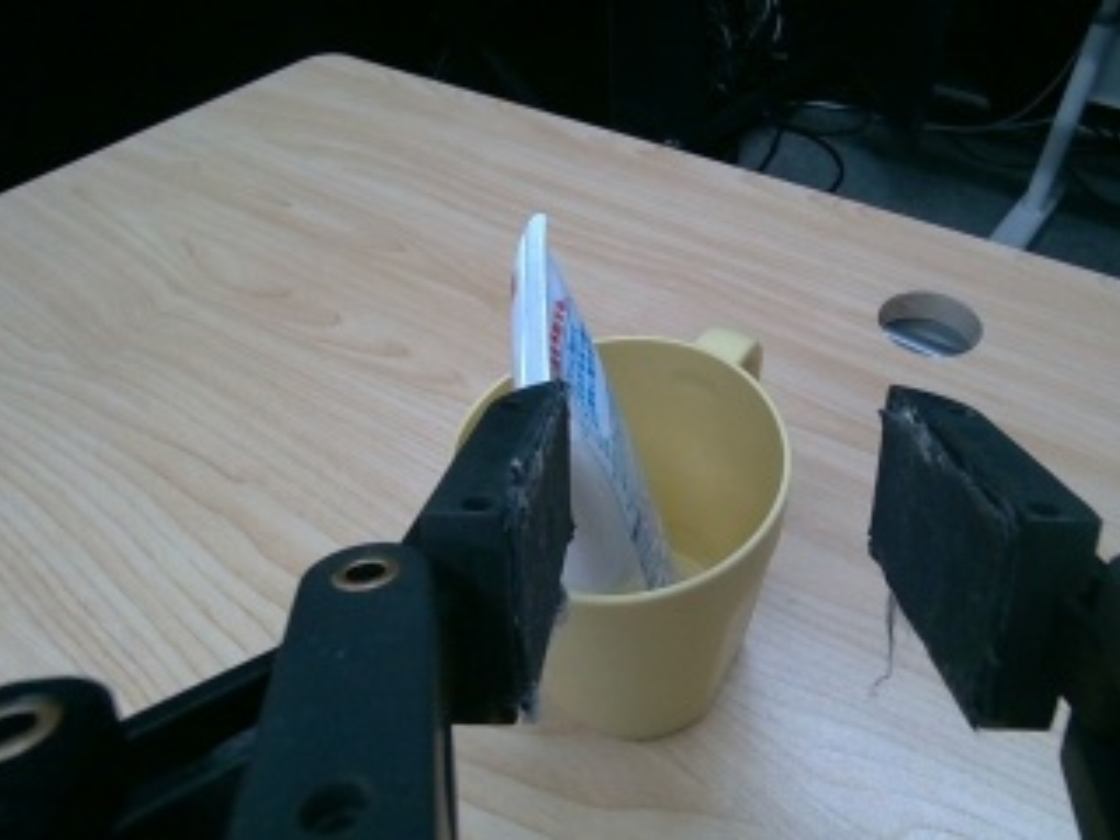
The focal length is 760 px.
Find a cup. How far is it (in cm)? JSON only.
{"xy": [642, 652], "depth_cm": 18.2}
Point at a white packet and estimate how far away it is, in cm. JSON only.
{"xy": [617, 551], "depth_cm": 15.9}
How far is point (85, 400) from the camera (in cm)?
35.5
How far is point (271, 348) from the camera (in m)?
0.375
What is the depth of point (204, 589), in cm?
28.3
